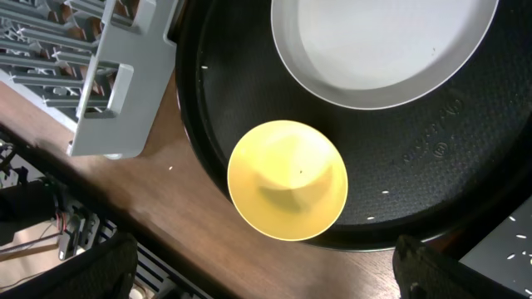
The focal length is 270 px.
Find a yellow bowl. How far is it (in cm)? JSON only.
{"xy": [287, 174], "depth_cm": 30.7}
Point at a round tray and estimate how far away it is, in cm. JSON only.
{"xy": [435, 152], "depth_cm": 26.0}
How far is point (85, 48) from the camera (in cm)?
34.3
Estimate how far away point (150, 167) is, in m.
0.37
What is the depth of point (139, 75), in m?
0.30
